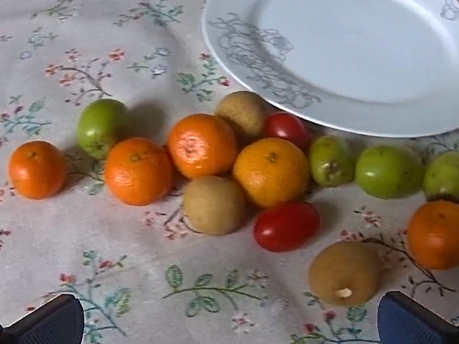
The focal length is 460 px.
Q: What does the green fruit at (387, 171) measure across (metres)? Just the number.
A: 0.025
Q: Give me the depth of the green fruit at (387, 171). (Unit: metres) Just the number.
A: 0.210
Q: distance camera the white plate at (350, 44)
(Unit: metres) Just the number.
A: 0.294
